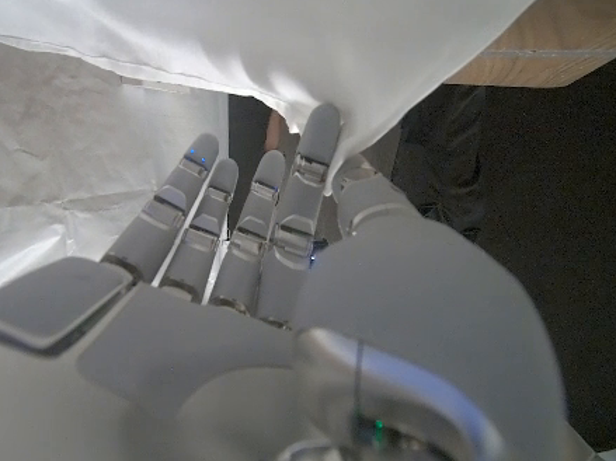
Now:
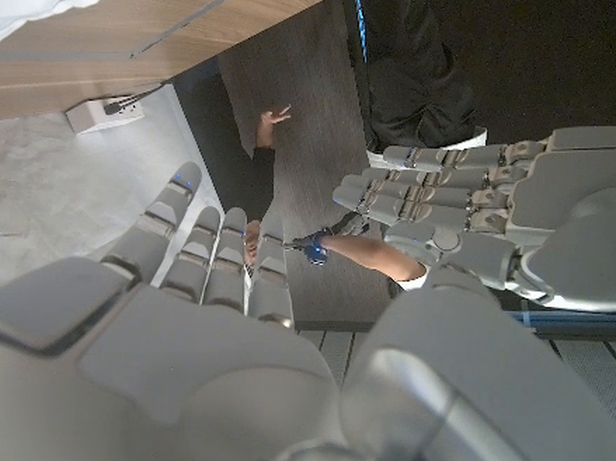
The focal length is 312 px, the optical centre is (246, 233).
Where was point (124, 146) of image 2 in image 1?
[160, 112]
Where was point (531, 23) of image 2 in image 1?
[571, 169]
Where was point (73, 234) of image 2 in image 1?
[84, 174]
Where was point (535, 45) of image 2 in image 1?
[566, 190]
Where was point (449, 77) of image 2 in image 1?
[469, 190]
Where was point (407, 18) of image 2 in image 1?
[454, 122]
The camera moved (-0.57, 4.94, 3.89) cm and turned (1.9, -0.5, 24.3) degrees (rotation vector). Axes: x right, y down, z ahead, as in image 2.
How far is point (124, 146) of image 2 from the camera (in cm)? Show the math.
Match in image 1: (160, 112)
Lens distortion: small, but non-square pixels can throw off triangulation
Estimated depth ≈ 72.1 cm
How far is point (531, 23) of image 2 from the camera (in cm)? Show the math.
Match in image 1: (571, 169)
Lens distortion: small, but non-square pixels can throw off triangulation
Estimated depth ≈ 126.5 cm
